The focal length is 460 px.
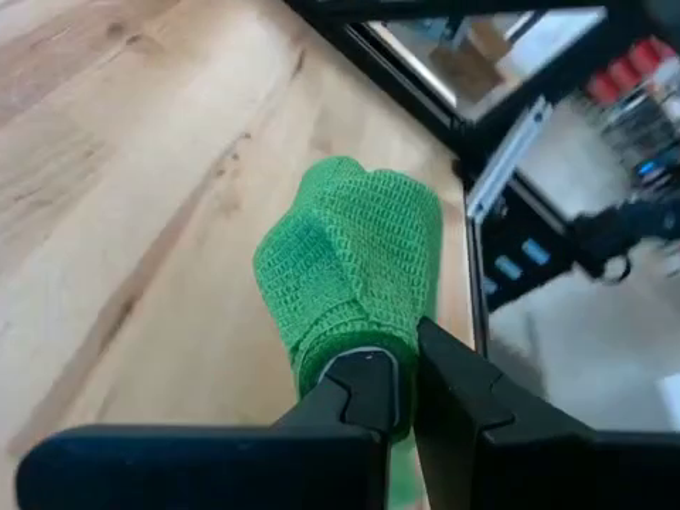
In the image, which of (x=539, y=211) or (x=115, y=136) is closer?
(x=115, y=136)

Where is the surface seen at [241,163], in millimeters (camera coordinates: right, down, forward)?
(-65, -60, 304)

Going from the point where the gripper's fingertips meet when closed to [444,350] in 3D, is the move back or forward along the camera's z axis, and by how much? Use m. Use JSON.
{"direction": "back", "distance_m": 0.025}

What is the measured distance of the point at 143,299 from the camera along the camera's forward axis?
0.725 ft

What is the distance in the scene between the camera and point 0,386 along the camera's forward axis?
0.553 ft

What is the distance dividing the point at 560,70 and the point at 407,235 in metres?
0.450

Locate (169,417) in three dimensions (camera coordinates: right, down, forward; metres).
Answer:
(-0.075, 0.072, 0.202)

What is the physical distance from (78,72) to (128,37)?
0.187ft

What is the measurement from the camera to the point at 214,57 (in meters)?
0.345

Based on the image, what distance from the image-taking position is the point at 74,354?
0.624ft

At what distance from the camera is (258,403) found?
0.232m

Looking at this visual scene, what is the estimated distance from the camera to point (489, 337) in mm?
378

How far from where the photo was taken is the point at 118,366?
0.199 m

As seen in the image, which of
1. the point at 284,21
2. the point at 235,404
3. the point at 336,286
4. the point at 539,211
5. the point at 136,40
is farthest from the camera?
the point at 539,211

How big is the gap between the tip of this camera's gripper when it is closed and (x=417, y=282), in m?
0.015

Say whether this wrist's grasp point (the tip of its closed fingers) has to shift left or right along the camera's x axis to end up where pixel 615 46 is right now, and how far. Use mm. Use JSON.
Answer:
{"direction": "right", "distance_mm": 259}

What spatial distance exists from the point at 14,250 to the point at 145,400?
0.083 metres

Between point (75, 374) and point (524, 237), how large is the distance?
55.7 cm

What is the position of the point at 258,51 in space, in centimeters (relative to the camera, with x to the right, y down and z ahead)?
(-6.9, -17.2, 38.9)

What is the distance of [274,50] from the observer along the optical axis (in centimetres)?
40.6

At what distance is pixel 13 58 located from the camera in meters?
0.235

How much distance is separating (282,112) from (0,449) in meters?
0.282

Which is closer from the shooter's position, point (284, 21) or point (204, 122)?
point (204, 122)

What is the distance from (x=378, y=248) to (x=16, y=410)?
15.1 centimetres

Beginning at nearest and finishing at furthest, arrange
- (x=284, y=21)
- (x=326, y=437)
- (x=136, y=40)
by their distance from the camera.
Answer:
(x=326, y=437) → (x=136, y=40) → (x=284, y=21)

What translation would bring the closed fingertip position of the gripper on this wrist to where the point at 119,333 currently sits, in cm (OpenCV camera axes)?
(-11.1, 1.5, 9.7)

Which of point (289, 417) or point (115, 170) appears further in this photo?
point (115, 170)
